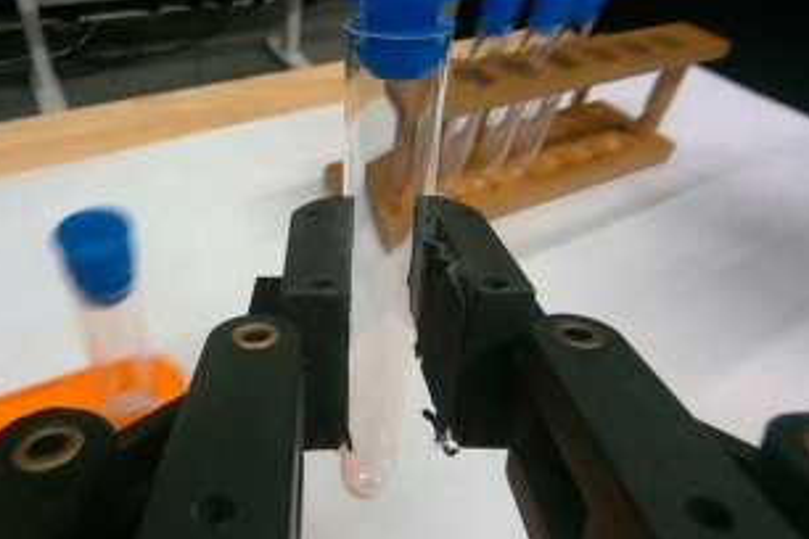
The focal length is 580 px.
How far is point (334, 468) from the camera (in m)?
0.210
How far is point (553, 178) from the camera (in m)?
0.345
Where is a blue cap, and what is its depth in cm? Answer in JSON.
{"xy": [91, 233], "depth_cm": 12.6}
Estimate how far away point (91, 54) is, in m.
1.823
